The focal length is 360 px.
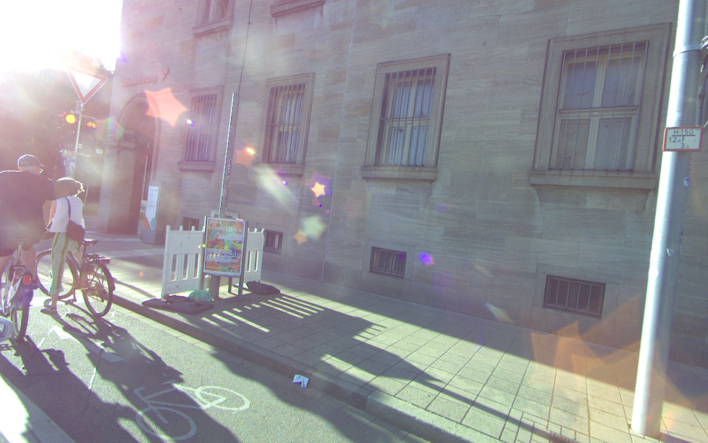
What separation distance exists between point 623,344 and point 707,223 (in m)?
1.99

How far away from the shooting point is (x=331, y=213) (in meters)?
8.36

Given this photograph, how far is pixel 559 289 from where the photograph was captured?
6.04 m

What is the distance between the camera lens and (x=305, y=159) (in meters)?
8.87

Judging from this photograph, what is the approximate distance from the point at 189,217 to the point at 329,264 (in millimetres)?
5383

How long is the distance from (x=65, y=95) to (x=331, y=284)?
40514 mm

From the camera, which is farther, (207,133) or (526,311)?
(207,133)

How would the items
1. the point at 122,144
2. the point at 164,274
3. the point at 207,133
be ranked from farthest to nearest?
the point at 122,144, the point at 207,133, the point at 164,274

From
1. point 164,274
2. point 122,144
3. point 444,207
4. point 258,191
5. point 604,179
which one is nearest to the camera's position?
point 604,179

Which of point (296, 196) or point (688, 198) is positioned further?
point (296, 196)

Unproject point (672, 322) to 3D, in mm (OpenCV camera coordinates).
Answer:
(2673, 738, 3068)

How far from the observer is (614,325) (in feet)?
18.1

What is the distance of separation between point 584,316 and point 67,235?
293 inches

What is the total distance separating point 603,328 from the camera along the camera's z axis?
558 cm

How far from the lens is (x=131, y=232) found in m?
14.5

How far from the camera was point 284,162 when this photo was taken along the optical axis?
30.0 ft

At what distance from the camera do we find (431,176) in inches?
278

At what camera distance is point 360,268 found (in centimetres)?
790

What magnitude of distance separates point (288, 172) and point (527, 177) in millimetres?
5370

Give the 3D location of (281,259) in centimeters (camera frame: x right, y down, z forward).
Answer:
(-183, 68, 903)

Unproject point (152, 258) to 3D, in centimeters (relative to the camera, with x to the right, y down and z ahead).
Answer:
(-524, 67, 939)

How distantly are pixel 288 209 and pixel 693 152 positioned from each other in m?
7.53

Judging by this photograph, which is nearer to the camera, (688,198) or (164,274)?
(688,198)
